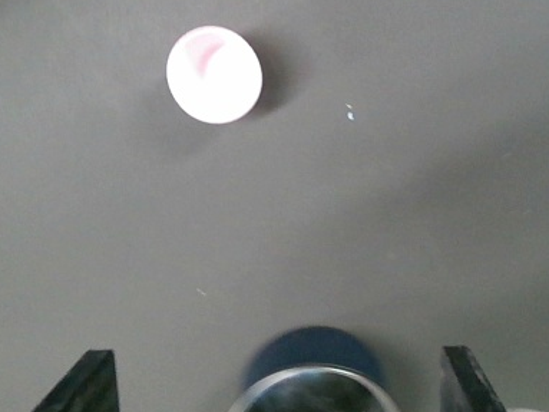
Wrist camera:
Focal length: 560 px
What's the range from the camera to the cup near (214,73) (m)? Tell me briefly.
The cup near (214,73) is at a depth of 0.48m.
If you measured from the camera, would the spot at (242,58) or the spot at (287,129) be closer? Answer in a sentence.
Of the spot at (242,58) and the spot at (287,129), the camera is closer to the spot at (242,58).
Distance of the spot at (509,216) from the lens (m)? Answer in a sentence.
The z-distance from the camera to the spot at (509,216) is 0.56m.
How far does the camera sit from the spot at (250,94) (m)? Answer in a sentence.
From the viewpoint of this photo, the spot at (250,94) is 0.46m away.
